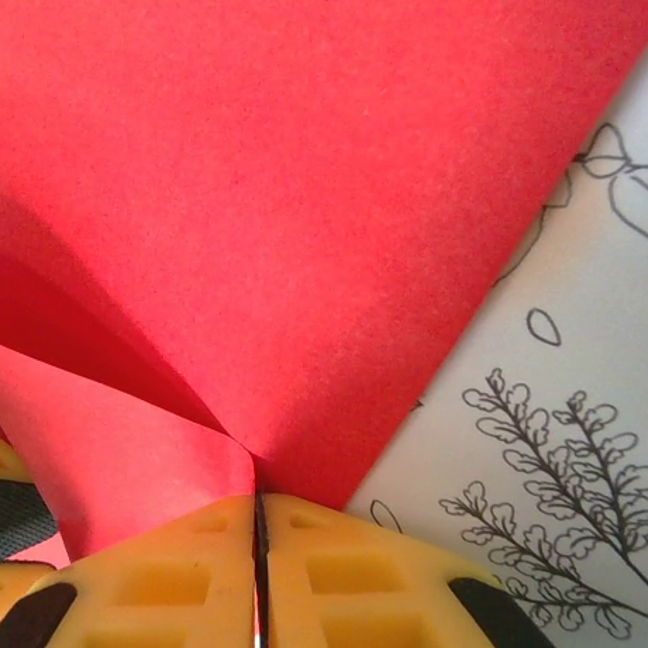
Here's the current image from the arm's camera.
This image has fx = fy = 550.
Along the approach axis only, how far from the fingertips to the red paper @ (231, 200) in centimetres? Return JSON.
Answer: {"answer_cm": 0.8}
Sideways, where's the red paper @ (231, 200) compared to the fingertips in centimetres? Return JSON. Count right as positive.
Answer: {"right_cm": -0.4}
